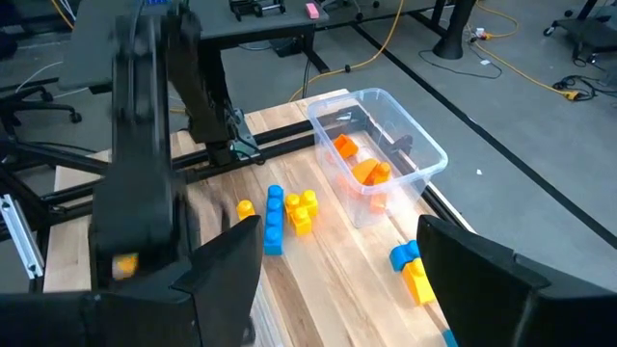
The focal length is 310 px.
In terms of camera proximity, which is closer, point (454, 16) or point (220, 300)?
point (220, 300)

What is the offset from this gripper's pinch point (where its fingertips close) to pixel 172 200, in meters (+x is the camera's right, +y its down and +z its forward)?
(-0.127, 0.004, 0.148)

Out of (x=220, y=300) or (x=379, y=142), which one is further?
(x=379, y=142)

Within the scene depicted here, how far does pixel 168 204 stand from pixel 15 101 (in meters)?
2.762

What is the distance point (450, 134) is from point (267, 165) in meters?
1.833

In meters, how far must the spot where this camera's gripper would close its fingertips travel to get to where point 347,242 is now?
0.517

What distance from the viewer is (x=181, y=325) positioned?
0.054 metres

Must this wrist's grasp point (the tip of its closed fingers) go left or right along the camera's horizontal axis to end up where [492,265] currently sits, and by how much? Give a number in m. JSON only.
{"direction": "right", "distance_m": 0.029}

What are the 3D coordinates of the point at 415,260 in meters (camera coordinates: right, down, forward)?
(0.175, 0.149, 0.537)

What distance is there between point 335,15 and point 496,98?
6.235 feet

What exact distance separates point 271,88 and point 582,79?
270.7 centimetres

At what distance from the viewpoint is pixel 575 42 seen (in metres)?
3.029

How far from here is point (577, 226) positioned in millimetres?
1712

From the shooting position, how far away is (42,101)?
7.547ft

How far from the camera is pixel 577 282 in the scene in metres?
0.061

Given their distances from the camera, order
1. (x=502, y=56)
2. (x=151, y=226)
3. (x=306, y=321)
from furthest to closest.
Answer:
1. (x=502, y=56)
2. (x=306, y=321)
3. (x=151, y=226)

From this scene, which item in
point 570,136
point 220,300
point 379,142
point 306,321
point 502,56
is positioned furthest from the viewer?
point 502,56

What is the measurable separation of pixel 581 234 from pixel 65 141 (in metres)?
3.182

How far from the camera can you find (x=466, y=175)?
6.392 feet

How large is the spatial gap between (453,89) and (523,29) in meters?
1.627

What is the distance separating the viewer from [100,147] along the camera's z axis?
79.89 inches

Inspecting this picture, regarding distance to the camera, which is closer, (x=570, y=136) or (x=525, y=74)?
(x=570, y=136)

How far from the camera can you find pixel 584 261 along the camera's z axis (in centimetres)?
157.3

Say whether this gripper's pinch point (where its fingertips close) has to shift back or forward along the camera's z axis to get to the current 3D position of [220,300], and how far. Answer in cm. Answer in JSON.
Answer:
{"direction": "back", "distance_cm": 3.9}

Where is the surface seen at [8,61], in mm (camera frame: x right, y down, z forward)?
(-2647, -974, 2692)

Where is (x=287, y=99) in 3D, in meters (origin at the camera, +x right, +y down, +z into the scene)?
(-0.197, -0.557, 2.355)

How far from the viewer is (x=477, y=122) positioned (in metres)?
2.299
